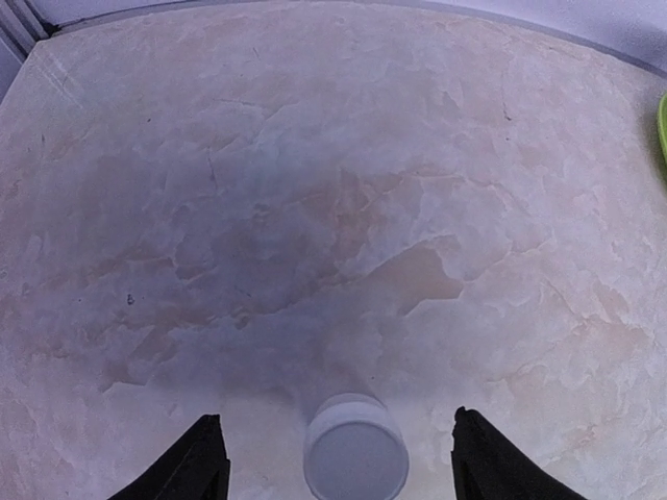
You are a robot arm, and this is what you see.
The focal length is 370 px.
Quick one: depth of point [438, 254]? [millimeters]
Estimated at 165 mm.
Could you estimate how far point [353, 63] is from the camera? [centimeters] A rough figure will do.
Maybe 20 cm.
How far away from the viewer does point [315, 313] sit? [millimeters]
The depth is 158 mm.
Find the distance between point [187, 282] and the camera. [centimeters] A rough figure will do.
16 cm or so.
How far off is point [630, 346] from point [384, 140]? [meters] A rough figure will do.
I'd say 0.18 m.
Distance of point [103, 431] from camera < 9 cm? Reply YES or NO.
NO
